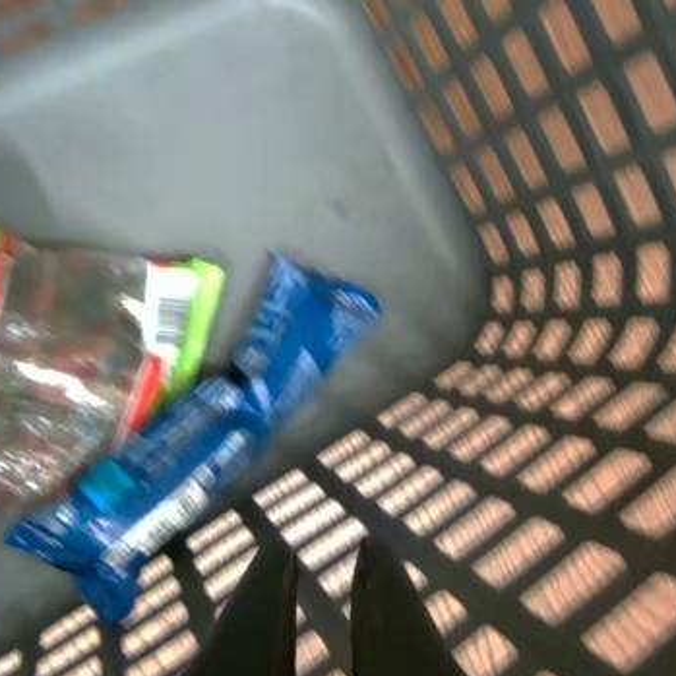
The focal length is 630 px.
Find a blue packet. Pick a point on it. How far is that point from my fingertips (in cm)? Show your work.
Where the fingertips would meet: at (310, 573), depth: about 9.5 cm
Blue packet: at (148, 491), depth: about 25.6 cm
Ahead = object depth - fingertip depth = 25.6 - 9.5 = 16.1 cm
Right of the fingertips: about -6.8 cm
Down from the fingertips: about 2.3 cm
Straight-line distance = sqrt(ahead^2 + right^2 + down^2) = sqrt(16.1^2 + (-6.8)^2 + 2.3^2) = 17.6 cm
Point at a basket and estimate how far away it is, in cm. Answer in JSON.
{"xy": [613, 181], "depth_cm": 25.2}
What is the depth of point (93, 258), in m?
0.278
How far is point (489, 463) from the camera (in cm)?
23.2
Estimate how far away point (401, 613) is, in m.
0.069
